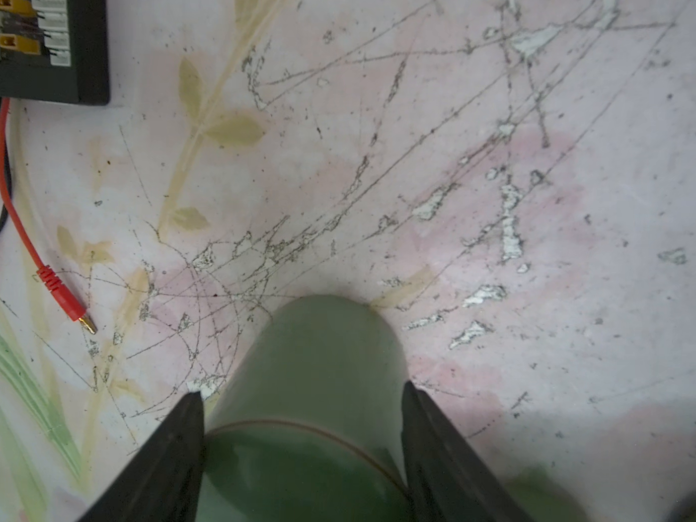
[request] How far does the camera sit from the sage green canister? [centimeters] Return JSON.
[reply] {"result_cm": 8.5}
